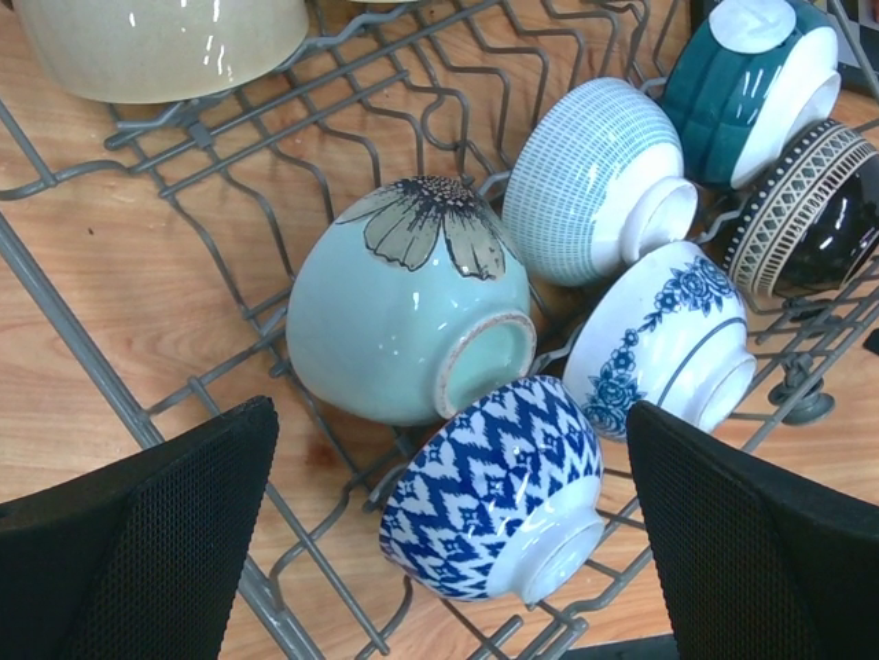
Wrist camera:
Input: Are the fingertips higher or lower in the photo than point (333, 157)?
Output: Lower.
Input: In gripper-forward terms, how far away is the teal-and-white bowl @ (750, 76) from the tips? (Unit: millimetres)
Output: 217 millimetres.
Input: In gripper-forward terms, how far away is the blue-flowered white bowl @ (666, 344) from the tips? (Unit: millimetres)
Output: 92 millimetres.
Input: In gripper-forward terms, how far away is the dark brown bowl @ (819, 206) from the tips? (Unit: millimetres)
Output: 180 millimetres.
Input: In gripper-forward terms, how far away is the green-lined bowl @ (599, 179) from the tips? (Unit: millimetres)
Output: 148 millimetres.
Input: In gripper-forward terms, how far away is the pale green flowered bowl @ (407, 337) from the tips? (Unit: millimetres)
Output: 63 millimetres.
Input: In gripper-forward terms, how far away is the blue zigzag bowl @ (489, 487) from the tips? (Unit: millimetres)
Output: 21 millimetres.
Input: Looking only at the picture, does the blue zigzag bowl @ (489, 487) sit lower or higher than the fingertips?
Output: Lower.
